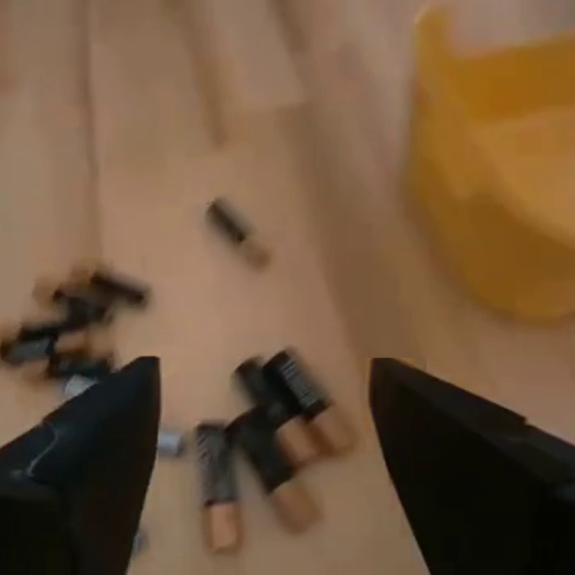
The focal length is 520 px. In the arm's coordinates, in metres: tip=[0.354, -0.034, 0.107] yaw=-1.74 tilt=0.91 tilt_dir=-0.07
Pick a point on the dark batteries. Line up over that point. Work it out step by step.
Dark batteries: at (261, 419)
Going straight down, the gripper lands at: (274, 484)
Gap right in the picture ≈ -0.004 m
Gap up in the picture ≈ 0.026 m
Picture right, in the arm's axes = (cos(yaw), sin(yaw)) = (cos(-1.74), sin(-1.74)) = (-0.168, -0.986)
Picture up, in the arm's axes = (-sin(yaw), cos(yaw)) = (0.986, -0.168)
Move = gap right × picture right + gap up × picture up = -0.004 × (-0.168, -0.986) + 0.026 × (0.986, -0.168) = (0.026, 0.000) m
Goal = tip + move = (0.354, -0.034) + (0.026, 0.000) = (0.380, -0.034) m
Length of the move = √(0.026² + 0.000²) = 0.026 m
Lined up to begin with (within 0.02 m)? 0.026 ≥ 0.02, so no
